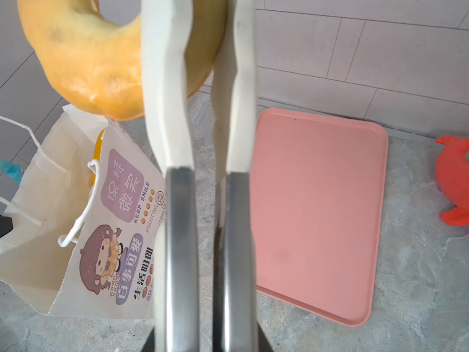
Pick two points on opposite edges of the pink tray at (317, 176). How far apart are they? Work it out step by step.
Actual size ≈ 37.5 cm
Edges: (303, 308), (324, 115)
Apparent size = √((324 - 303)² + (308 - 115)²) = 194 px
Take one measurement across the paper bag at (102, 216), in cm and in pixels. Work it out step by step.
Actual size ≈ 21.5 cm
Edges: (50, 314), (139, 149)
Apparent size = √((139 - 50)² + (314 - 149)²) = 187 px
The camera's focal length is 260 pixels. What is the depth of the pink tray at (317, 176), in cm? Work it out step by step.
Distance = focal length × actual size / apparent size = 260 × 37.5 / 194 = 50.3 cm
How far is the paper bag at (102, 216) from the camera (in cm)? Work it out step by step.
Distance = focal length × actual size / apparent size = 260 × 21.5 / 187 = 29.9 cm
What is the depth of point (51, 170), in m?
0.350
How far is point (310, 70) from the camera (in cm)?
54.2
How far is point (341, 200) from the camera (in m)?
0.490
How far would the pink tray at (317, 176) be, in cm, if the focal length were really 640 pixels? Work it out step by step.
Distance = focal length × actual size / apparent size = 640 × 37.5 / 194 = 123.7 cm
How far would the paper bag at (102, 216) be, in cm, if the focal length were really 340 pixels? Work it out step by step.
Distance = focal length × actual size / apparent size = 340 × 21.5 / 187 = 39.1 cm
